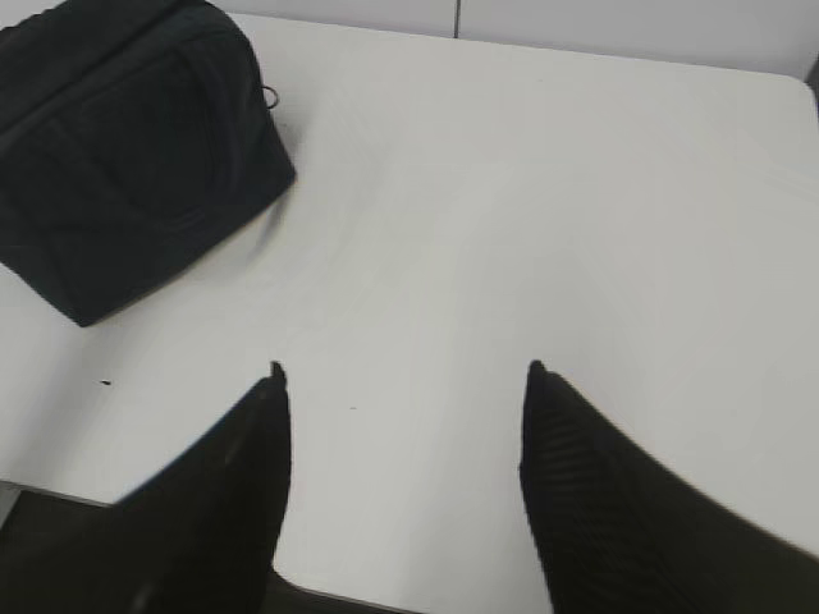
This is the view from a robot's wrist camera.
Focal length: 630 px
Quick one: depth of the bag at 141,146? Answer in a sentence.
The bag at 141,146 appears at a camera distance of 442 millimetres.
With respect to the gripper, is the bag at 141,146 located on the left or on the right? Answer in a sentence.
For alignment with the bag at 141,146, the direction of travel is left.
